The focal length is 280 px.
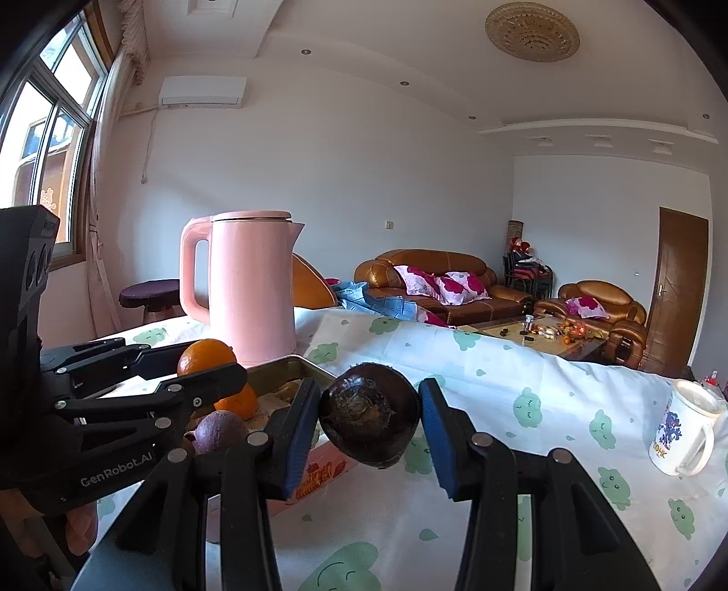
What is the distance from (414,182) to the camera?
3.009 meters

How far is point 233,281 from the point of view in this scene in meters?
0.345

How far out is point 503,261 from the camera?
13.081 feet

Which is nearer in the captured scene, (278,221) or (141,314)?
(278,221)

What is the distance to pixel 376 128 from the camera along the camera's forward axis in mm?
2581

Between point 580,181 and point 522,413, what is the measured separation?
4498 mm

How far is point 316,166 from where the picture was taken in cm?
239.7

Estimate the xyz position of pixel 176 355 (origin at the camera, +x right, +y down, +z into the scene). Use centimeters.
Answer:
(-12.0, 2.6, 14.4)

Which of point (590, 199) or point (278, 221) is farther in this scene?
point (590, 199)

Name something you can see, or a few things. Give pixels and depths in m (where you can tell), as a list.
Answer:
- desk (523,523): 0.149 m
- dark brown round fruit (369,416): 0.104 m
- white mug (685,430)

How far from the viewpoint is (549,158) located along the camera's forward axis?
10.756 ft

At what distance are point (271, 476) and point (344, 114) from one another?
3125mm

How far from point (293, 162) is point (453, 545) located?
2.755 m

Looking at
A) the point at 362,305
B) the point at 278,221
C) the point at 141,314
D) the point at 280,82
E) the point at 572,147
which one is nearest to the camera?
the point at 278,221

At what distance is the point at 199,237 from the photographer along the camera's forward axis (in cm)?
35.8

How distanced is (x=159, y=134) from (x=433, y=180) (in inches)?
121.41

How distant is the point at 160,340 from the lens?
392 mm

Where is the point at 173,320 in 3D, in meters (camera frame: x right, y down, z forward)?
(-0.387, 0.015, 0.460)
